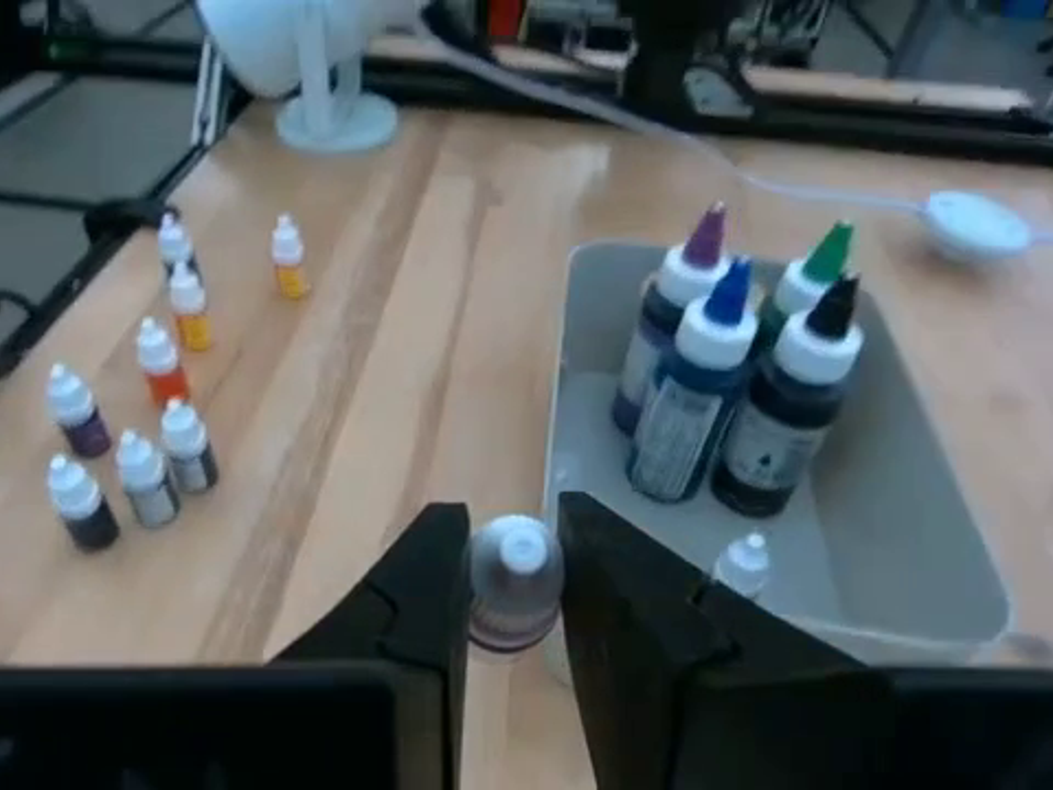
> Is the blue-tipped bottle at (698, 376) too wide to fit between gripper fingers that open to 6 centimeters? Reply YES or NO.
NO
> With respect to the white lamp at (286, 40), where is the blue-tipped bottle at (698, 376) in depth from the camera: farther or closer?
closer
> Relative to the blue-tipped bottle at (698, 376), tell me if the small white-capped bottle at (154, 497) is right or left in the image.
left
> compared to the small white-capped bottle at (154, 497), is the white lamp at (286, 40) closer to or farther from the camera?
farther
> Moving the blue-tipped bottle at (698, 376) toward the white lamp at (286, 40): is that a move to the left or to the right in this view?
left
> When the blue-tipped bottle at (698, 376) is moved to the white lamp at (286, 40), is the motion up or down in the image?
up
